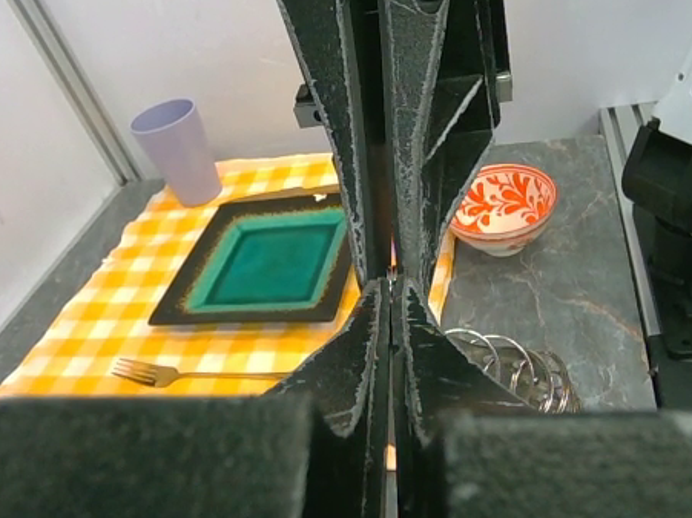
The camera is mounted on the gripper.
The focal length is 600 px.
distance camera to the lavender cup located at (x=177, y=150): 78 cm
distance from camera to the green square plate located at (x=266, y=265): 68 cm
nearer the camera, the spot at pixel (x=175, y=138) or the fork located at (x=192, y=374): the fork located at (x=192, y=374)
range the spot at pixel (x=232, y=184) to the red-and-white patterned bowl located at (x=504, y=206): 40 cm
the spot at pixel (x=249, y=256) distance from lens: 70 cm
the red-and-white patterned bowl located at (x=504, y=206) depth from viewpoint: 63 cm
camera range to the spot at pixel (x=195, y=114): 77 cm
